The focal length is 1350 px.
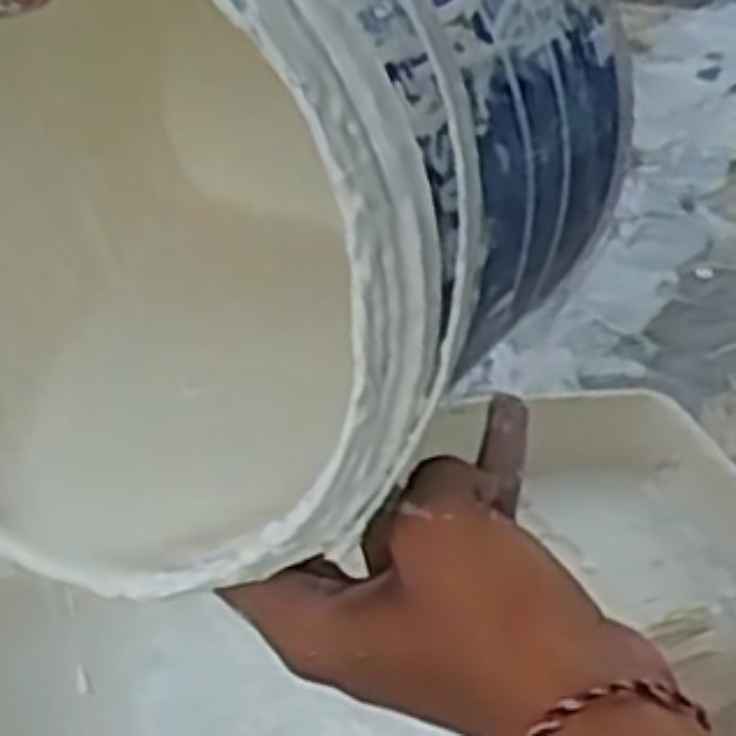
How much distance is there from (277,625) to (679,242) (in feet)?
1.768

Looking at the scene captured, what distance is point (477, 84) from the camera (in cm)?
34.0

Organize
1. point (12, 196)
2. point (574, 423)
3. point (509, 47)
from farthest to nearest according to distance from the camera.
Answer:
point (574, 423)
point (12, 196)
point (509, 47)

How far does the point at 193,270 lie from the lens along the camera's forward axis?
0.481 metres

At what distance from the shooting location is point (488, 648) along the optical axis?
1.049ft

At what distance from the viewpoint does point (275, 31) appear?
0.273 metres

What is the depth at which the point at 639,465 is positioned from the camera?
597mm

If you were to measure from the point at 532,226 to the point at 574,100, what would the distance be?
0.149 ft

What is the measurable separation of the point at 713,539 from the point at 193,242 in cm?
24.3

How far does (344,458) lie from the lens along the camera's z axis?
305mm

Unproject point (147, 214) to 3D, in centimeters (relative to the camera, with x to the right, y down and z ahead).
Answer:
(-7.9, -5.4, 48.1)

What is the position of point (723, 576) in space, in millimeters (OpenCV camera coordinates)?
(139, 82, 536)

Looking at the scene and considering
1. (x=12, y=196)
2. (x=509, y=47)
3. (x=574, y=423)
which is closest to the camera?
(x=509, y=47)

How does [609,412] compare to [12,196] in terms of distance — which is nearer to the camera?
[12,196]

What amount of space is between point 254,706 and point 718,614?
166 millimetres

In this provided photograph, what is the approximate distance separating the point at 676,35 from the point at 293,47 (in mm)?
951

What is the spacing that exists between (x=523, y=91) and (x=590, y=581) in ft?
0.782

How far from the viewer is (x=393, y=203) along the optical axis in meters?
0.285

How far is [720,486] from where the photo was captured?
1.842 feet

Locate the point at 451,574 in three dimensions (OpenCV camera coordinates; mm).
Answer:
(20, 51, 329)

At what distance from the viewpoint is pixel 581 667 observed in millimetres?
317
